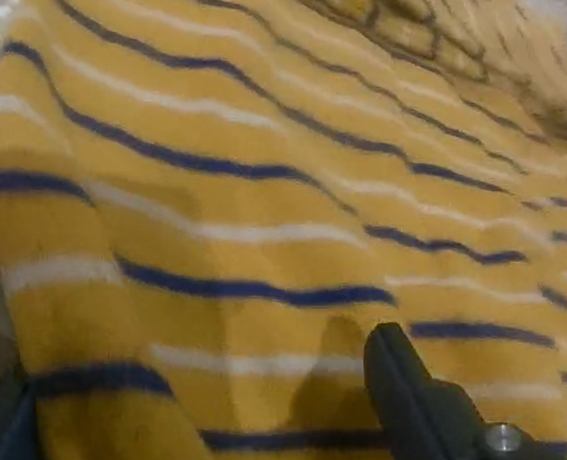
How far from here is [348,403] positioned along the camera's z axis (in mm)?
134

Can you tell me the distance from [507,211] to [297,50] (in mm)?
130

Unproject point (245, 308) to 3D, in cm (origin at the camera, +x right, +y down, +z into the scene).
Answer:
(-1.0, 2.0, 13.8)

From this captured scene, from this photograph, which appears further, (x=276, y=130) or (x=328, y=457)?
(x=276, y=130)

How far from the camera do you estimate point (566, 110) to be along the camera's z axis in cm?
34.2

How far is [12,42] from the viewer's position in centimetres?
13.2

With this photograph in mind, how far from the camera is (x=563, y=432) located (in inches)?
6.34

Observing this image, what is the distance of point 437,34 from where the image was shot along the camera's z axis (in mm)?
286

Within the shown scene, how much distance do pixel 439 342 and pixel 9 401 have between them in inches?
5.06

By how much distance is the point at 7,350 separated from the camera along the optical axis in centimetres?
10.3

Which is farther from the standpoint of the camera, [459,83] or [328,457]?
[459,83]

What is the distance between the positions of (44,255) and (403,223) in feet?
0.444

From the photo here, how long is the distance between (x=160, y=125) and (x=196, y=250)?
0.139ft

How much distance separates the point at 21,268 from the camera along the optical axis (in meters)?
0.101

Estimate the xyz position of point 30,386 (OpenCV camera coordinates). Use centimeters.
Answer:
(-4.8, 3.1, 9.2)

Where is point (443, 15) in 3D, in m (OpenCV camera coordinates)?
(0.097, -0.124, 0.288)

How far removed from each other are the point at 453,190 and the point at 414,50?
9.3 cm

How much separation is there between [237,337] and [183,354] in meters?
0.016

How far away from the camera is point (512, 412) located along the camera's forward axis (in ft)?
0.509

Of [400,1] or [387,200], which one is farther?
[400,1]

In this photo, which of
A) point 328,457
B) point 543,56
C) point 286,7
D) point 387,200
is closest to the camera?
point 328,457

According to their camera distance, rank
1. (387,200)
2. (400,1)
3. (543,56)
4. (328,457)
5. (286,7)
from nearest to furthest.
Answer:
(328,457) < (387,200) < (286,7) < (400,1) < (543,56)

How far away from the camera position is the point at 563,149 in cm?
34.3
